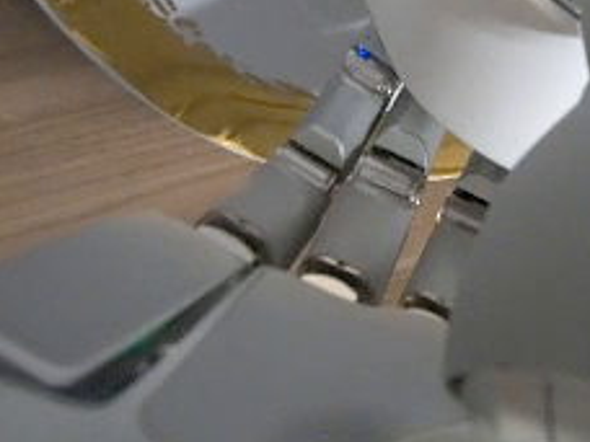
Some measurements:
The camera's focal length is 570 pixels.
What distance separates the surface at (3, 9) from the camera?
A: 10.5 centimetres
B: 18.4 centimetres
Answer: B
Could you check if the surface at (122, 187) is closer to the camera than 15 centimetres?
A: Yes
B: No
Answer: B
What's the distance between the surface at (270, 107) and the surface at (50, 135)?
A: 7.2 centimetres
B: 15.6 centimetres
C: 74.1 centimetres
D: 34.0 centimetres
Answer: A
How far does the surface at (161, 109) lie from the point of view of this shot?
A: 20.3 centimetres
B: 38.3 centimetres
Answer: A
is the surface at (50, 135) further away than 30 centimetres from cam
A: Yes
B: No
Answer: B
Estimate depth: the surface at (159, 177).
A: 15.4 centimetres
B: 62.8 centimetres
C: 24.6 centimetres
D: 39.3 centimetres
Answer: C
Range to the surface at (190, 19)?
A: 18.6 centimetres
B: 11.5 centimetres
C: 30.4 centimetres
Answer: A
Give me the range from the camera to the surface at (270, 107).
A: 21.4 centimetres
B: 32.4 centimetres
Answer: A
